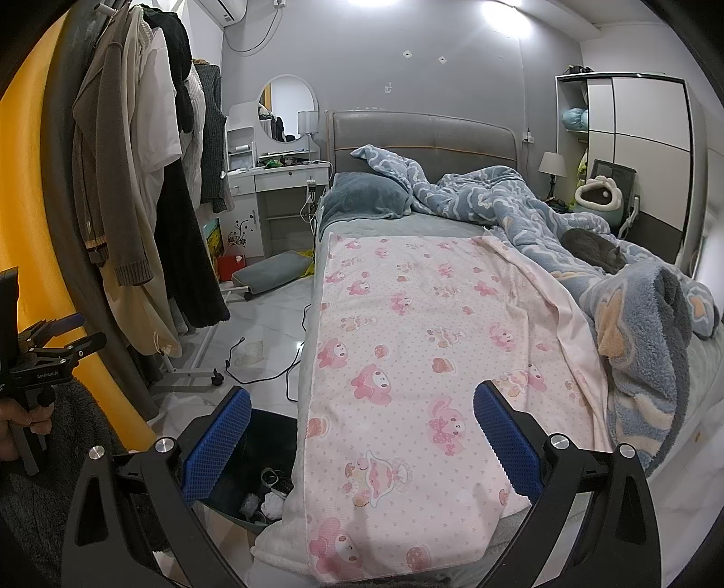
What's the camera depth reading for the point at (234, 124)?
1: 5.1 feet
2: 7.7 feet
1
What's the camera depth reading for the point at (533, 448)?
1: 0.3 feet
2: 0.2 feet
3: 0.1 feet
2
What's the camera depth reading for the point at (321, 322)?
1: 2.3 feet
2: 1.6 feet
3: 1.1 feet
2
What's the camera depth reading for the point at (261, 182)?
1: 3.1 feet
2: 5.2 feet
2
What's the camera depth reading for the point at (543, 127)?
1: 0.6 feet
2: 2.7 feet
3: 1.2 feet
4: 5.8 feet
4
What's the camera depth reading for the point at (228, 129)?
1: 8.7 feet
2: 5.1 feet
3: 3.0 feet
2
